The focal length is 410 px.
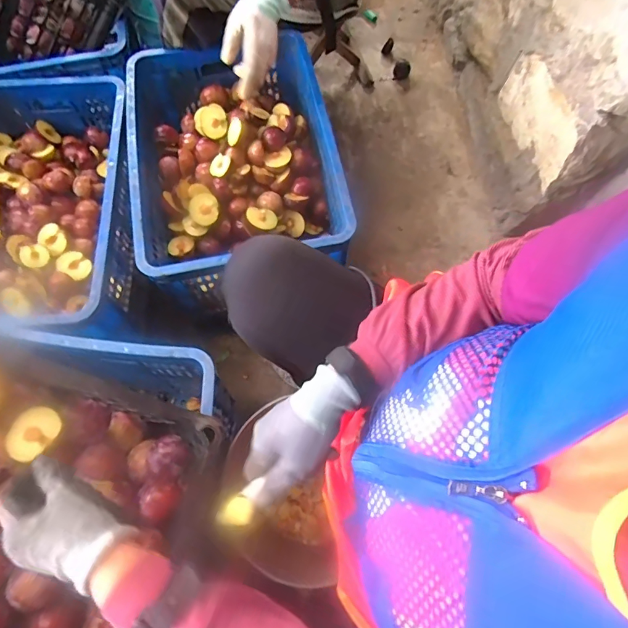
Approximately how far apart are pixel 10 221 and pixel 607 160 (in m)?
1.18

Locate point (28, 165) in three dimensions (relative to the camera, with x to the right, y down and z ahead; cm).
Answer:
(-58.3, -30.5, 83.8)

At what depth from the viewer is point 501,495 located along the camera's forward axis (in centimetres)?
22.3

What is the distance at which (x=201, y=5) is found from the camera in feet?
2.53

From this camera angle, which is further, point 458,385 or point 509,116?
point 509,116

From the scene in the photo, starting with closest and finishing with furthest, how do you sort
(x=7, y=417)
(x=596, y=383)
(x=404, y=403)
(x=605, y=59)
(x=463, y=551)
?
(x=596, y=383) < (x=463, y=551) < (x=404, y=403) < (x=7, y=417) < (x=605, y=59)

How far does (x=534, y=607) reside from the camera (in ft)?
0.62

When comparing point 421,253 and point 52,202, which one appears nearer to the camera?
point 52,202

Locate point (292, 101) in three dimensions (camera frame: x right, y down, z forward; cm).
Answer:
(-5.5, -55.4, 106.8)

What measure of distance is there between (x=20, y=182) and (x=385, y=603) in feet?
3.14

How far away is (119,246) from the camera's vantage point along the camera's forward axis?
766mm

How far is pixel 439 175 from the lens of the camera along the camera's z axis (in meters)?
1.09

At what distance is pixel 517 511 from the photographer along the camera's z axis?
216 millimetres

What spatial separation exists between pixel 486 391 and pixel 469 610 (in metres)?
0.12

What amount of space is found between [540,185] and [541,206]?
46 mm

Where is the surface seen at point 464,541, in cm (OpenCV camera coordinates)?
(8.8, 13.4, 24.1)

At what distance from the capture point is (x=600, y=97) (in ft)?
2.24

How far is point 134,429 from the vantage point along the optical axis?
56.5cm

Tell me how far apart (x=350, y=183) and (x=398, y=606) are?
967 mm

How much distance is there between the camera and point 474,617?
8.69 inches

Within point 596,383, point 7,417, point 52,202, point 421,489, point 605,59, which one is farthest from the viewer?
point 52,202

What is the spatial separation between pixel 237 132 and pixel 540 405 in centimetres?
75.8

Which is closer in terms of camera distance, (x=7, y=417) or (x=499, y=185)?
(x=7, y=417)
